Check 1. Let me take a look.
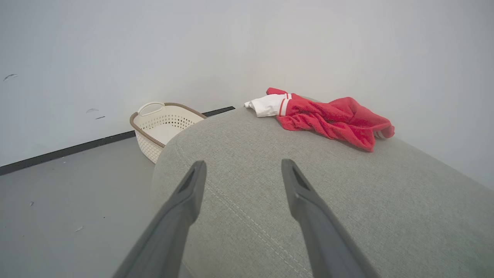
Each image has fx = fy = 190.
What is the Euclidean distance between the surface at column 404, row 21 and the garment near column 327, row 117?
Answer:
0.484 meters.
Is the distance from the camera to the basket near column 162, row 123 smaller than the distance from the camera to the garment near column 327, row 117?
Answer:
No.
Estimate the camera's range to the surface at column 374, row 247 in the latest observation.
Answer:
0.231 meters.
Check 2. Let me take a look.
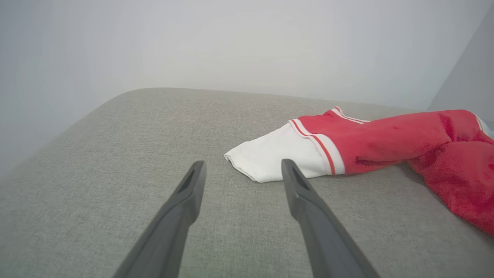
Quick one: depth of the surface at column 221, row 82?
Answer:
0.645 meters.
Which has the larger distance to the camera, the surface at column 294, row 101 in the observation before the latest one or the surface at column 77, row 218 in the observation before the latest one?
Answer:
The surface at column 77, row 218 in the observation before the latest one.
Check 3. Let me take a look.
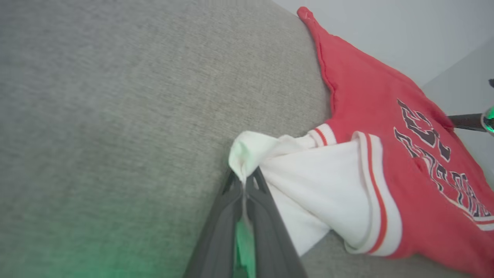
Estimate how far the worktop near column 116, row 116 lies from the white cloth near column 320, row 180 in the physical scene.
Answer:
0.110 meters.
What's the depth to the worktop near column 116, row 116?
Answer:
0.089 meters.
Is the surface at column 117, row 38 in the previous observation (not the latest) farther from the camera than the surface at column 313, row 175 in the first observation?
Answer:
Yes.
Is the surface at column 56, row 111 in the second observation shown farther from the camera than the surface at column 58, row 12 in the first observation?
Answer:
Yes.
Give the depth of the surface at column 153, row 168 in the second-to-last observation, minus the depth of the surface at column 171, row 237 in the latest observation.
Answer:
0.158 meters.
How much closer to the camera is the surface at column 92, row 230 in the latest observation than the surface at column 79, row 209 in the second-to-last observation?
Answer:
0.124 meters.
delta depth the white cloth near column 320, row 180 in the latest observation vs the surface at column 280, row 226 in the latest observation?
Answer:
0.039 meters.
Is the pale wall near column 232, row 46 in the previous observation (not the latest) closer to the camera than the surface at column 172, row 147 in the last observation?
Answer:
No.
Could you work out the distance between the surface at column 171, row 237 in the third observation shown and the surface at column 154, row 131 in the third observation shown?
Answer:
0.050 meters.
